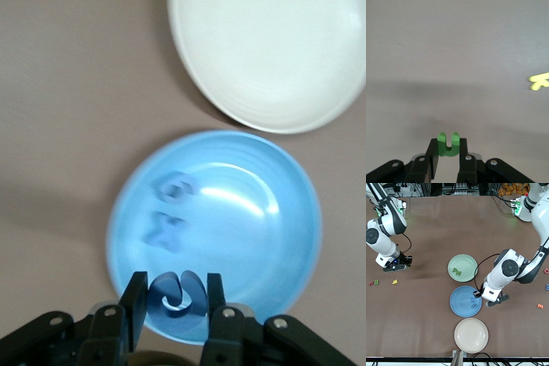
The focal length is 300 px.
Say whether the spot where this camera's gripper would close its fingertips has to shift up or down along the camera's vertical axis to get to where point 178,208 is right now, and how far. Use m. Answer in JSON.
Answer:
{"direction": "up", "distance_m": 0.041}

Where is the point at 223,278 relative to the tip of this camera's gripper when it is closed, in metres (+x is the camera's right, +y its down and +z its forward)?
(0.043, 0.030, 0.125)

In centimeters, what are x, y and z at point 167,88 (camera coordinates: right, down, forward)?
(-1.3, -8.3, 25.9)

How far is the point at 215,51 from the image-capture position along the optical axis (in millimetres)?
256

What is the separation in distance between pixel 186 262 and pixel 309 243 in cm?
12.4

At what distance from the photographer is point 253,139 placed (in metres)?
0.254

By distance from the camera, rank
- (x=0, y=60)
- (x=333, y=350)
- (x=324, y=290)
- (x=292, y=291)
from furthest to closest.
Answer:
1. (x=324, y=290)
2. (x=292, y=291)
3. (x=0, y=60)
4. (x=333, y=350)

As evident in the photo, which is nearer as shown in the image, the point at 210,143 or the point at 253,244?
the point at 210,143

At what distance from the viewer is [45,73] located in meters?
0.238

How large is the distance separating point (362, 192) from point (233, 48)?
0.208m

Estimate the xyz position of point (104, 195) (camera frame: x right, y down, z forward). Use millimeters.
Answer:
(-68, 10, 260)

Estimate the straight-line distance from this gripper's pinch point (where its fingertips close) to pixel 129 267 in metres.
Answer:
0.098

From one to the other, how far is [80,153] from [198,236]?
0.420 feet

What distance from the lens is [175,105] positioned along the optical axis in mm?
262

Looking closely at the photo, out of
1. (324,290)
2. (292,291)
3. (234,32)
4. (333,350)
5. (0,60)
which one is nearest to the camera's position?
(333,350)

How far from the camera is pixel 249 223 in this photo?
0.288 m

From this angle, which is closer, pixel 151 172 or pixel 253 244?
pixel 151 172

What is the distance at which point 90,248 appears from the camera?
264 millimetres

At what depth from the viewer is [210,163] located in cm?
26.7

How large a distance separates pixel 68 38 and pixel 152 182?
0.132 metres

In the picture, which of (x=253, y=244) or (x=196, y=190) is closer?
(x=196, y=190)

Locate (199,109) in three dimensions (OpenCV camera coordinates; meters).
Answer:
(0.015, -0.066, 0.267)

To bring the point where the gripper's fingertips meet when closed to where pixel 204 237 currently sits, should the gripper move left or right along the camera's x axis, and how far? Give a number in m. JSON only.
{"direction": "right", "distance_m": 0.024}

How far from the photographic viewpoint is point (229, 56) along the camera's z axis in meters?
0.261

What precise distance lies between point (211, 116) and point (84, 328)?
205 mm

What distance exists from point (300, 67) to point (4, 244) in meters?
0.307

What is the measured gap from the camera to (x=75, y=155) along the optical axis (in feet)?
0.822
